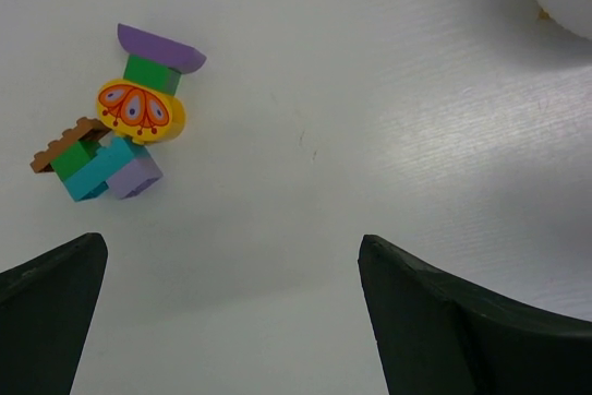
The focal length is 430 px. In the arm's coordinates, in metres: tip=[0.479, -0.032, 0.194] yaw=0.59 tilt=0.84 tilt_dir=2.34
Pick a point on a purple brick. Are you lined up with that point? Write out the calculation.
Purple brick: pixel (140, 172)
Where the gripper would land if lowered straight down: (288, 201)
Offset right in the picture: about -0.110 m
Offset up in the picture: about 0.023 m
Picture right, in the arm's axes = (cos(yaw), sin(yaw)) = (cos(0.59), sin(0.59)) = (0.831, 0.556)
Picture up, in the arm's axes = (-sin(yaw), cos(yaw)) = (-0.556, 0.831)
Move = offset right * picture right + offset up * picture up = -0.110 * (0.831, 0.556) + 0.023 * (-0.556, 0.831) = (-0.104, -0.042) m
Goal = tip + move = (0.479, -0.032) + (-0.104, -0.042) = (0.375, -0.074) m
Length of the move = sqrt((-0.104)^2 + (-0.042)^2) = 0.112 m
Lined up (within 0.02 m)? 0.112 >= 0.02, so no
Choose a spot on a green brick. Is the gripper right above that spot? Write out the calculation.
Green brick: pixel (145, 72)
Where the gripper would land if lowered straight down: (288, 201)
Offset right in the picture: about -0.103 m
Offset up in the picture: about 0.098 m
Picture right, in the arm's axes = (cos(yaw), sin(yaw)) = (cos(0.59), sin(0.59)) = (0.831, 0.556)
Picture up, in the arm's axes = (-sin(yaw), cos(yaw)) = (-0.556, 0.831)
Move = offset right * picture right + offset up * picture up = -0.103 * (0.831, 0.556) + 0.098 * (-0.556, 0.831) = (-0.140, 0.024) m
Goal = tip + move = (0.479, -0.032) + (-0.140, 0.024) = (0.339, -0.008) m
Length of the move = sqrt((-0.140)^2 + 0.024^2) = 0.142 m
Lined up (within 0.02 m)? 0.142 >= 0.02, so no
